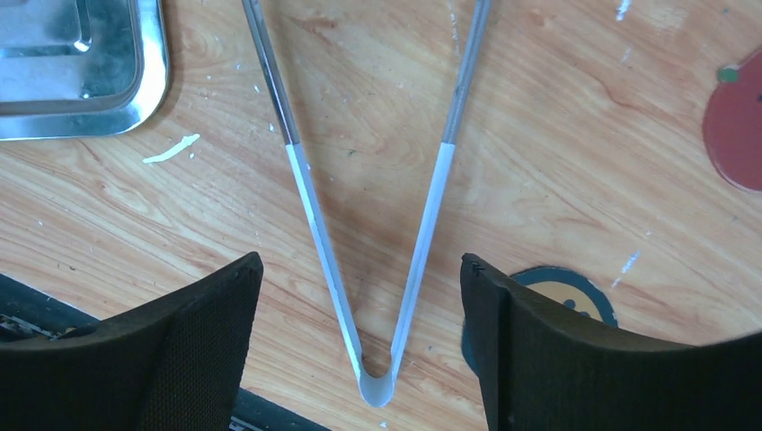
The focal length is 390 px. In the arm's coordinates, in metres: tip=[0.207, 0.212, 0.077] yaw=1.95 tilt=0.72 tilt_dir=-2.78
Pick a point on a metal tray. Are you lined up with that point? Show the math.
Metal tray: at (83, 47)
Where the gripper would land if lowered straight down: (365, 231)
Gap right in the image ≈ -0.143 m
Gap up in the image ≈ 0.096 m
Image right, in the arm's axes = (cos(yaw), sin(yaw)) = (cos(1.95), sin(1.95)) = (-0.370, 0.929)
Image up, in the arm's axes = (-sin(yaw), cos(yaw)) = (-0.929, -0.370)
Move = gap right * image right + gap up * image up = -0.143 * (-0.370, 0.929) + 0.096 * (-0.929, -0.370) = (-0.036, -0.168) m
New position = tip + move = (0.207, 0.212) + (-0.036, -0.168) = (0.171, 0.044) m
Distance to move = sqrt((-0.036)^2 + (-0.168)^2) = 0.172 m
Lined up (within 0.02 m)? 0.172 >= 0.02, so no
